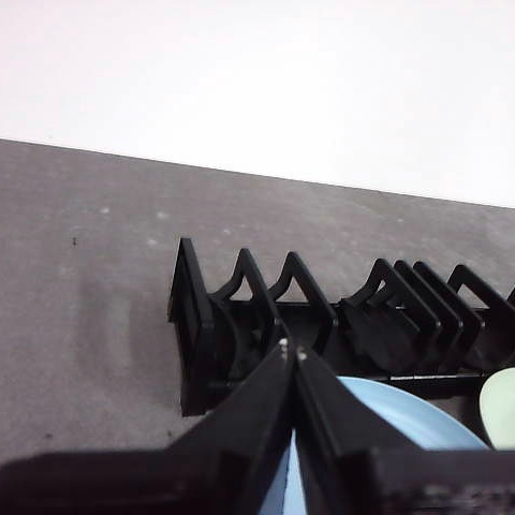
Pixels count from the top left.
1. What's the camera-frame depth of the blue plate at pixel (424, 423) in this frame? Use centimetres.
The depth is 37.4 centimetres.
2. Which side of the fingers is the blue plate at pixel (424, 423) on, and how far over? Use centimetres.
For the blue plate at pixel (424, 423): 10.0 centimetres right.
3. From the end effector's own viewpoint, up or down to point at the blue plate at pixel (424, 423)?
Direction: down.
